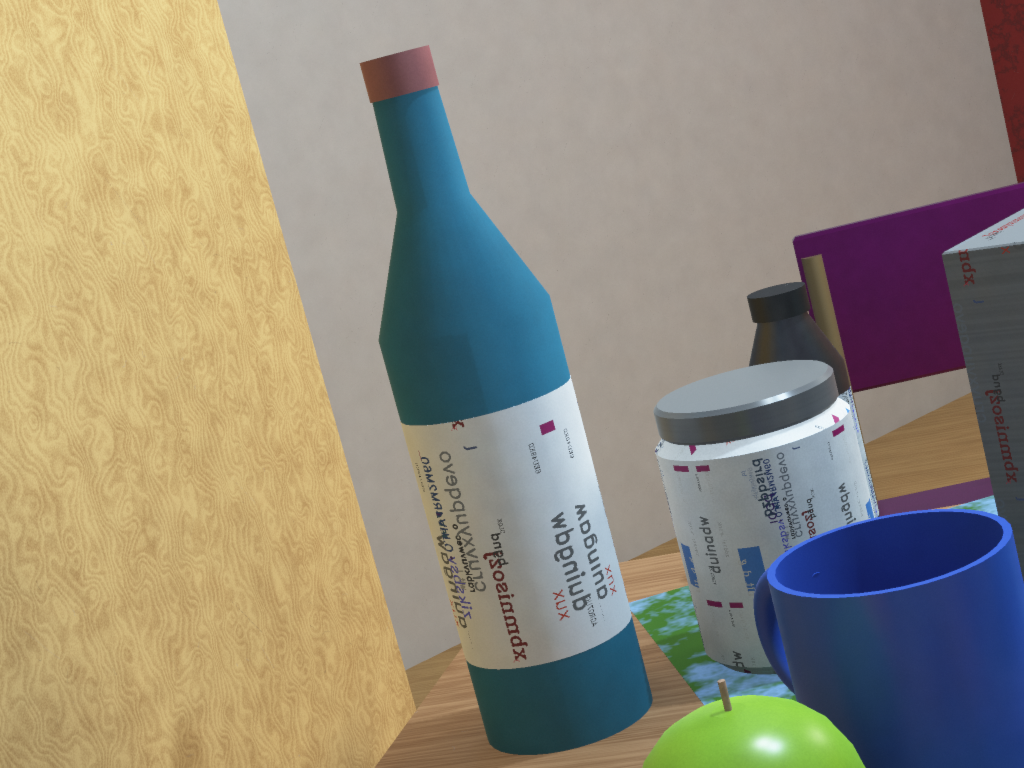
farther target (the mug at pixel 907,642, the bottle at pixel 498,446): The bottle.
depth order the jar at pixel 754,486 vs pixel 960,362 - farther: Pixel 960,362.
viewer distance to pixel 587,320: 415.9 centimetres.
pixel 1008,502 camera distance: 76.4 centimetres.
straight-line distance the bottle at pixel 498,446 to pixel 1022,641: 22.9 centimetres.
front-most of pixel 622,72, pixel 88,309: Pixel 88,309.
distant one of pixel 604,462, pixel 1022,641: Pixel 604,462.
